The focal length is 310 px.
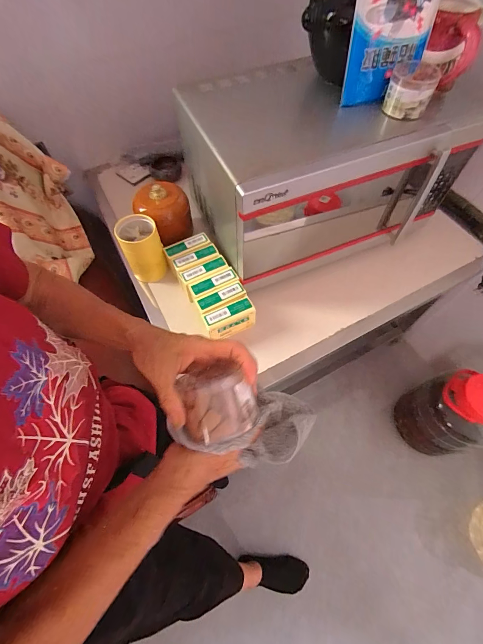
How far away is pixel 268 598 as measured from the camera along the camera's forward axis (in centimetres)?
86.5

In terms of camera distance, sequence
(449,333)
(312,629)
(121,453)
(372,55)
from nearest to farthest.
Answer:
(121,453), (372,55), (312,629), (449,333)

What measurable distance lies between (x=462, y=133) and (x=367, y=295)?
0.34 meters

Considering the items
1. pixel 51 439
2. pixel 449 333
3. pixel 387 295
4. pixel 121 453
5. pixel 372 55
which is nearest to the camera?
pixel 51 439

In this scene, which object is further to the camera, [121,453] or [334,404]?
[334,404]

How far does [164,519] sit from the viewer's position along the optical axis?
11.23 inches

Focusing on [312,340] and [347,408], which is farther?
[347,408]

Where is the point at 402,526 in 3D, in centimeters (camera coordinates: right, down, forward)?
(51.2, 64.9, 97.0)

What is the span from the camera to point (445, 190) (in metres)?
0.68

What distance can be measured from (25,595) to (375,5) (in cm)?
85.0

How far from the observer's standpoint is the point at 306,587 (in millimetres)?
868

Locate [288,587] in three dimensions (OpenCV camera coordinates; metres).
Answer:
(0.133, 0.755, 0.870)

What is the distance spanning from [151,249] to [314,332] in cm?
40.4

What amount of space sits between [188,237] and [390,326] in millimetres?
843

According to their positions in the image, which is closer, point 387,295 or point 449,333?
point 387,295

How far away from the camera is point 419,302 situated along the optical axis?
2.307ft

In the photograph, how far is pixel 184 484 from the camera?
291 mm

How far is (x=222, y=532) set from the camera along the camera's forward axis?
950 millimetres

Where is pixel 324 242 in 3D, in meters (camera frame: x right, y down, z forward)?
(0.228, -0.217, 0.837)

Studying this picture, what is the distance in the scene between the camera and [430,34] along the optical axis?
1.715 ft

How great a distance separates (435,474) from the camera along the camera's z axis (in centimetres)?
105.2

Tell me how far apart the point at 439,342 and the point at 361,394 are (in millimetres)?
326

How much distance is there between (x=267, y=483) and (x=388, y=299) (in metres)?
0.72
